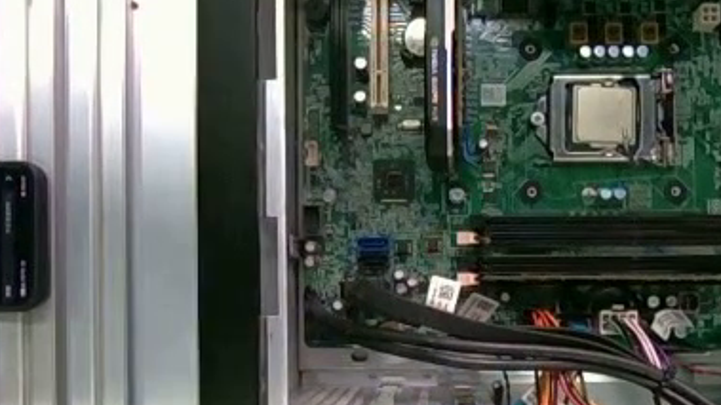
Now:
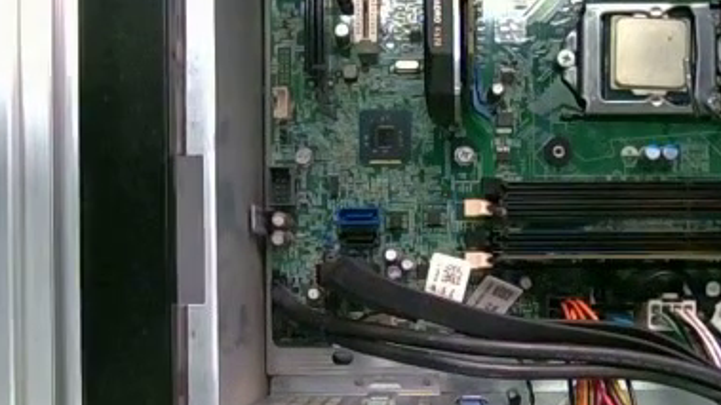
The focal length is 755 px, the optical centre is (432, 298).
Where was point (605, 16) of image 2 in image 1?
[569, 85]
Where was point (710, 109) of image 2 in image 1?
[652, 158]
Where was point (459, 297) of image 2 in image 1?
[451, 309]
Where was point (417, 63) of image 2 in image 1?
[419, 122]
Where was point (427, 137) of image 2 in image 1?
[427, 181]
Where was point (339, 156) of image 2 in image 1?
[357, 196]
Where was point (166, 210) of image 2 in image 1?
[255, 254]
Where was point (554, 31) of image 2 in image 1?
[528, 96]
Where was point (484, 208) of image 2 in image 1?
[472, 238]
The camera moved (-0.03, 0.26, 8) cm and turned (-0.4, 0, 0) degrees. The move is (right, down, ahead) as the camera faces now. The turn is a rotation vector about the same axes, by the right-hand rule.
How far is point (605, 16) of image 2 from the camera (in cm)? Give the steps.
In image 1: (569, 85)
Lens distortion: small
Corrected for the turn = (569, 85) rotated by (0.4, 0, 0) degrees = (569, 79)
Parallax in y = 79 - 16 = 63 px
Pixels from centre = 79 - 298 = -219 px
Depth = (focal length * move down - pixels from centre * move ahead) / parallax = (755 * 0.26 - (-219) * 8) / 63 = (196.3 - (-1752)) / 63 = 1948.3 / 63 = 30.9 cm
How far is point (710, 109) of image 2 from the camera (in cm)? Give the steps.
In image 1: (652, 158)
Lens distortion: small
Corrected for the turn = (652, 158) rotated by (0.4, 0, 0) degrees = (652, 153)
Parallax in x = 652 - 710 = -58 px
Pixels from centre = 652 - 432 = 220 px
Depth = (focal length * move right - pixels from centre * move ahead) / parallax = (755 * (-0.03) - 220 * 8) / (-58) = (-22.65 - 1760) / (-58) = -1782.65 / (-58) = 30.7 cm
